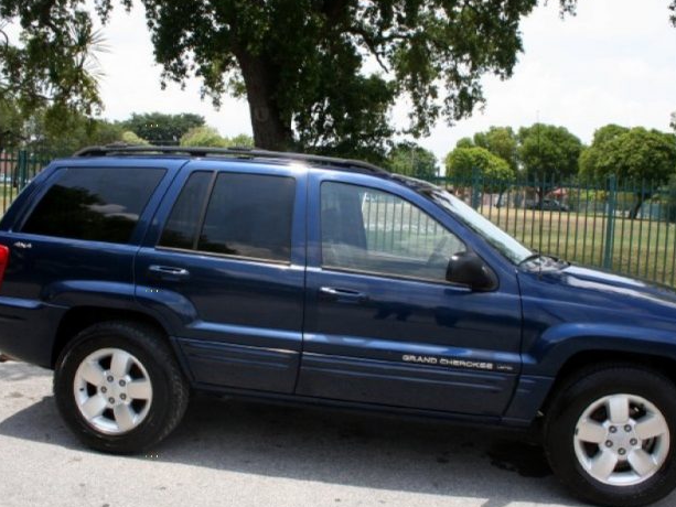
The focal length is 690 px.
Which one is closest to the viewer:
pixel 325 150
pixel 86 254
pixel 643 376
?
pixel 643 376

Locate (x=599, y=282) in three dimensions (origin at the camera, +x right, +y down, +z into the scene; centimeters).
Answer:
(158, 18, 413)

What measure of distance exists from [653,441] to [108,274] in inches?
134

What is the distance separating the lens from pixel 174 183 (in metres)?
4.55

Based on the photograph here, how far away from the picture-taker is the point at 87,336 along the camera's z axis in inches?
175

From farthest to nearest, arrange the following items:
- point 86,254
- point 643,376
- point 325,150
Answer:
point 325,150, point 86,254, point 643,376

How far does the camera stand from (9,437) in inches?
188

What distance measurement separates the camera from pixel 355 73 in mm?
16634

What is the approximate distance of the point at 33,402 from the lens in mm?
5497

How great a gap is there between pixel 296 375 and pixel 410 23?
44.0 feet

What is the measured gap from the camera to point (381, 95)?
16.8 m

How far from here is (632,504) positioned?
3.89m

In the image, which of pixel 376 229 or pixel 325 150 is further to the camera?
pixel 325 150

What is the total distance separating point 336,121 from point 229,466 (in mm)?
12214

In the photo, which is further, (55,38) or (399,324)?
(55,38)

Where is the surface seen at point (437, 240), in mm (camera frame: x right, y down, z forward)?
(608, -78, 4220)

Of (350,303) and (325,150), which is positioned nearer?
(350,303)

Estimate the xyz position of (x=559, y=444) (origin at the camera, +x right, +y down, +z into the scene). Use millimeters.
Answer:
(1259, 1086, 3914)

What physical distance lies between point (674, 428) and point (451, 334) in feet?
4.36

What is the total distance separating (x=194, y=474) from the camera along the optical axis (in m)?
4.23

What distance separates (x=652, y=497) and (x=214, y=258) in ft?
9.54

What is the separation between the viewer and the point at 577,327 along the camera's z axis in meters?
3.83

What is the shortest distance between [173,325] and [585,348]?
2.45 metres
